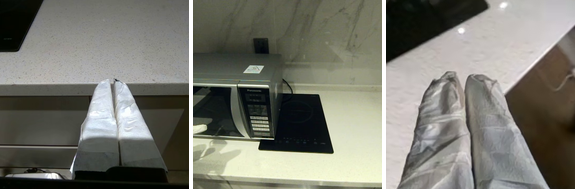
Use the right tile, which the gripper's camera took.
(1) Between the surface at 417,56 and the surface at 463,13, which is at greater depth?
Solution: The surface at 463,13.
(2) Between the surface at 522,43 and the surface at 386,186, which is at greater depth?
Solution: The surface at 522,43.
(3) Between the surface at 475,22 and the surface at 405,27, which is at greater depth?
Solution: The surface at 475,22.
(4) At what distance from the camera does the surface at 390,175 appear? A rough figure will do.
Solution: 338 millimeters.
(5) Determine the distance from the surface at 463,13 to the surface at 390,175. A rough figure will do.
Solution: 257 millimeters.
